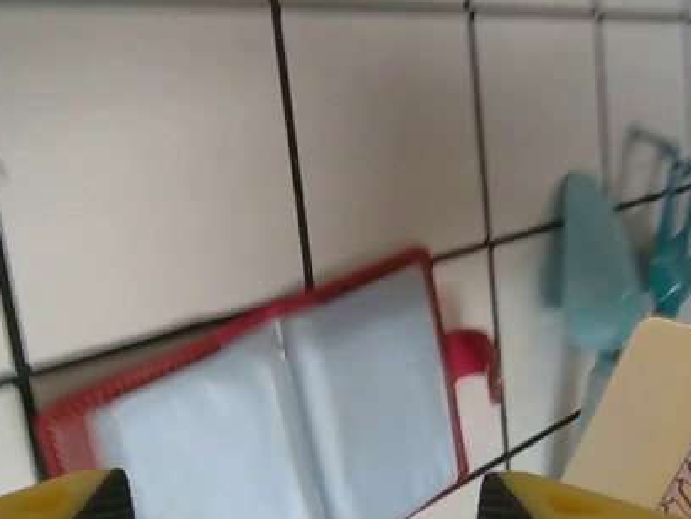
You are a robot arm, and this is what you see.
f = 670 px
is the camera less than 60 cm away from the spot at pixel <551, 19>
yes
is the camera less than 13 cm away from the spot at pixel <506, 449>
no
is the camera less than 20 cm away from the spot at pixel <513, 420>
no
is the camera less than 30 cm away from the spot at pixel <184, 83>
yes
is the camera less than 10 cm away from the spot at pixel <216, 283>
no
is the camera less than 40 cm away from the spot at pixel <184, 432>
yes
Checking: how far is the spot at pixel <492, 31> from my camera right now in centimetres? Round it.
29
